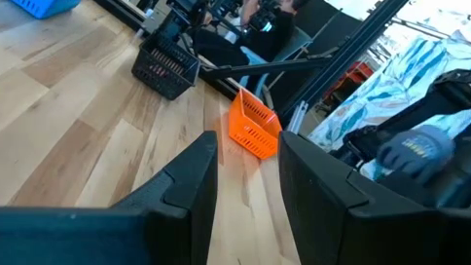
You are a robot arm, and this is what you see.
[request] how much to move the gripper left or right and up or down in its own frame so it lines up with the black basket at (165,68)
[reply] left: 10.7 centimeters, down: 8.7 centimeters
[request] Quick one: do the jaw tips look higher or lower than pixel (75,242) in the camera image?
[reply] higher
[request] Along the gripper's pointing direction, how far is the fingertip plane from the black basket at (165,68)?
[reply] ~41.2 centimeters
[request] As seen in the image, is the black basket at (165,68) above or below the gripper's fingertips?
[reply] above
